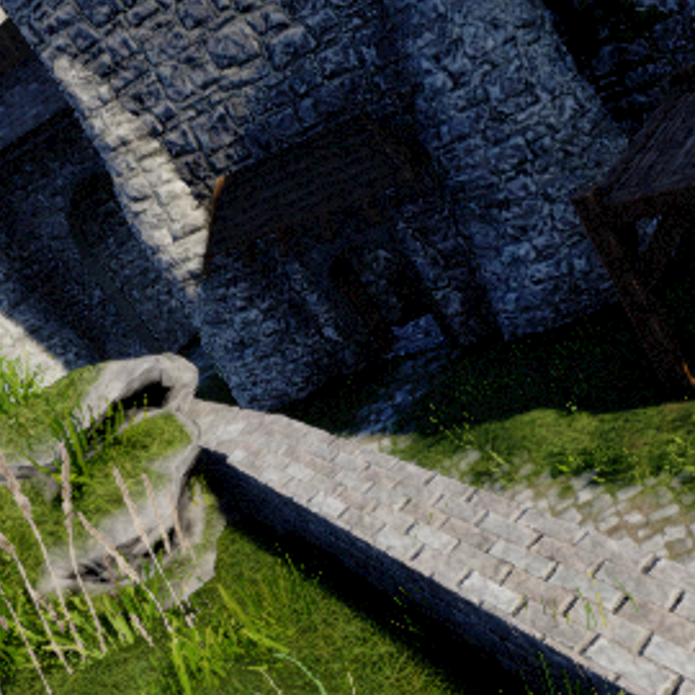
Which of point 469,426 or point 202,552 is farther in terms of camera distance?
point 469,426

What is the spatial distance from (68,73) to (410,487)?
54.1ft

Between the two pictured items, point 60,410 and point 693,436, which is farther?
point 693,436

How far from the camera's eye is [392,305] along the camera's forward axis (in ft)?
67.2

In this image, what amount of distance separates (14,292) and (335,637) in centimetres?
2571

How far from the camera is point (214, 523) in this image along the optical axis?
21.3 feet

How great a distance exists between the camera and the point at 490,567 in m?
3.58

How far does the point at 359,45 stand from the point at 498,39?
111 inches

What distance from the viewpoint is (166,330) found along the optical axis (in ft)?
95.8

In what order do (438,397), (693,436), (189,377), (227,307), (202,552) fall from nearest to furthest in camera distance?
(202,552)
(189,377)
(693,436)
(438,397)
(227,307)

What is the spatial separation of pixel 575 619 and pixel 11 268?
1098 inches

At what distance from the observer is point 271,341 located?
19.6 meters

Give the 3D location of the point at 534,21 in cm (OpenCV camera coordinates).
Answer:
(319, -555, 1319)

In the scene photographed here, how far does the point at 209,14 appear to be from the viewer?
612 inches

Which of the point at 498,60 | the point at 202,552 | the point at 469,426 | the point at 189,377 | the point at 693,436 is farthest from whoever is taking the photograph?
the point at 469,426

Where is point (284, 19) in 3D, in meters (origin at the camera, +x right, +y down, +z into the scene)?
(-1.13, -6.10, 14.82)

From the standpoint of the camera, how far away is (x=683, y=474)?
10.2 meters

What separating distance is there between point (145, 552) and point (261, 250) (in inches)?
523

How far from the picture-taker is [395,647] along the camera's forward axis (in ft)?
14.0

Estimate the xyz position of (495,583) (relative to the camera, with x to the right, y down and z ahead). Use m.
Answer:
(0.63, 0.95, 3.49)

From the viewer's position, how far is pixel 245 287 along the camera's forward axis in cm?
1926

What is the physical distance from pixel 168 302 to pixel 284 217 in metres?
13.7

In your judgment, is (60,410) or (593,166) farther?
(593,166)
